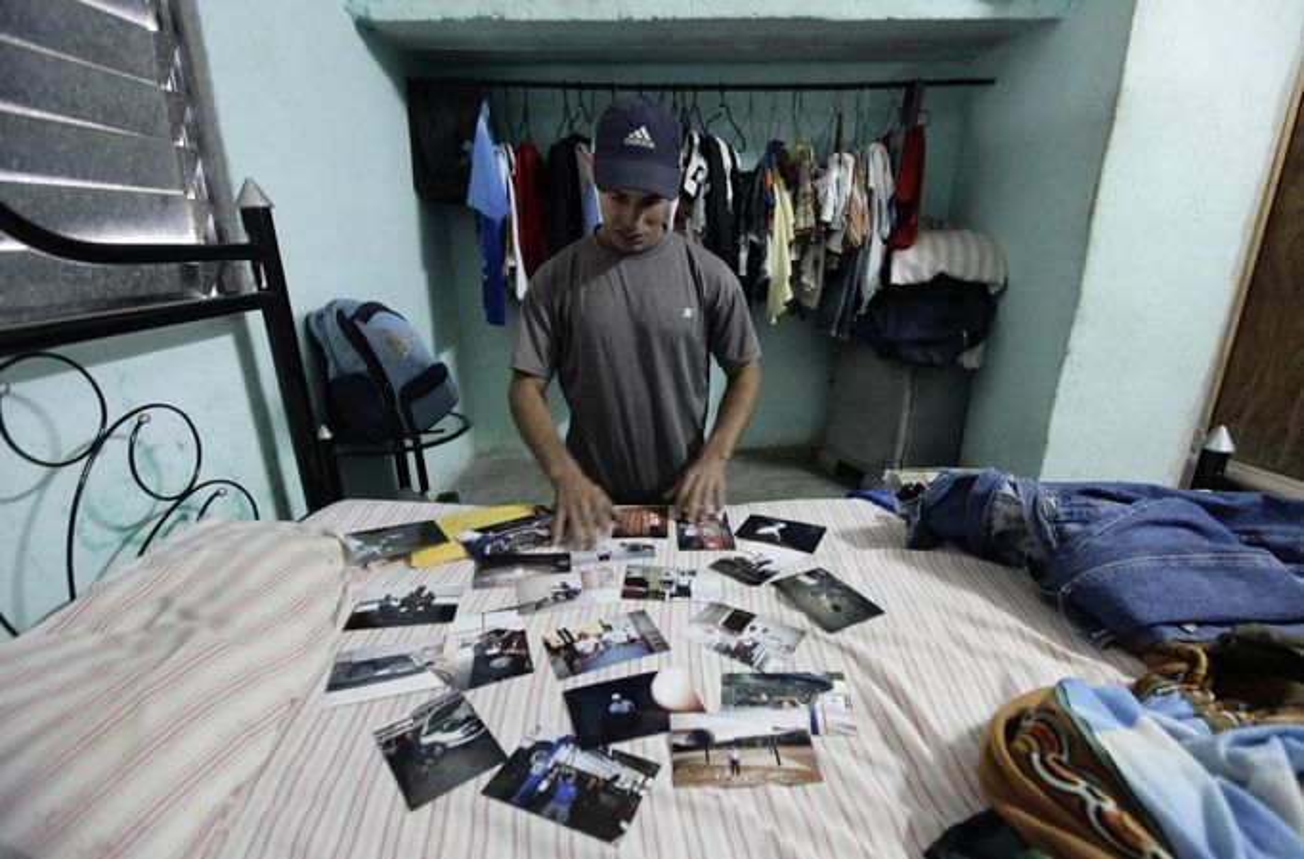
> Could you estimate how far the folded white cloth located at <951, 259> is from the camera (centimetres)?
211.8 cm
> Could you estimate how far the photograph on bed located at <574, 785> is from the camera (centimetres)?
73.3 cm
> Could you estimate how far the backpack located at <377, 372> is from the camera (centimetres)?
153.2 cm
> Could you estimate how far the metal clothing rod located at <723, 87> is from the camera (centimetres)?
213.5 cm
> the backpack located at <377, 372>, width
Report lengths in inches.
10.6 in
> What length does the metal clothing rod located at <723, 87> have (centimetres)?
168.8 cm
